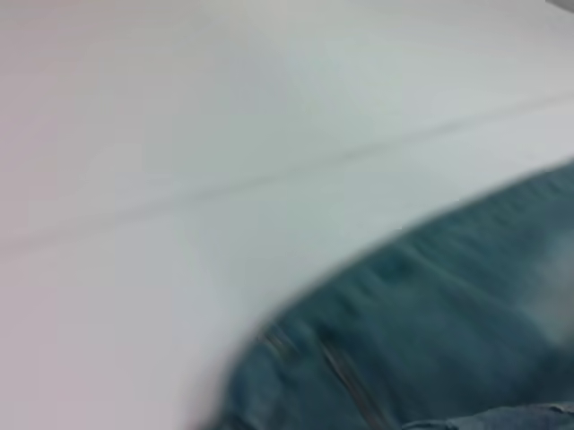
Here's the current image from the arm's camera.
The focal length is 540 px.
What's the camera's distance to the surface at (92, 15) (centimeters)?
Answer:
66.1
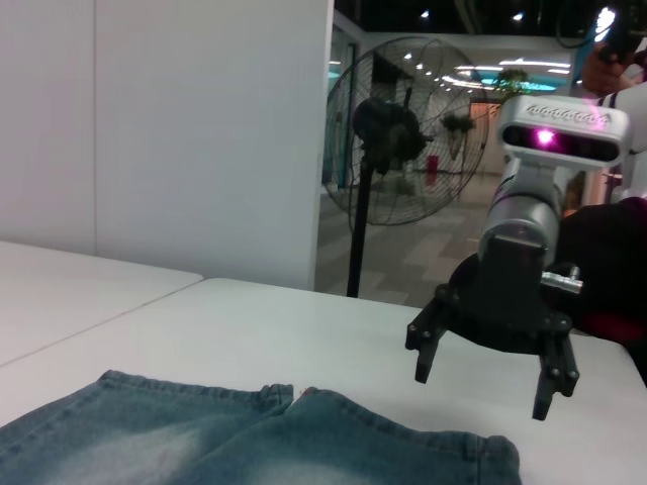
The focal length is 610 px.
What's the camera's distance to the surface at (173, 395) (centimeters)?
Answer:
51.8
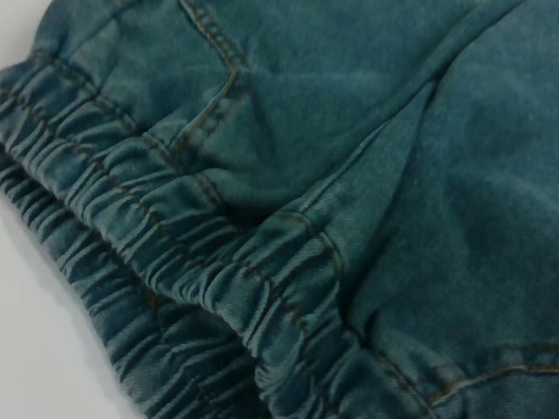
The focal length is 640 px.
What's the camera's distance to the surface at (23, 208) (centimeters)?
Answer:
22.4
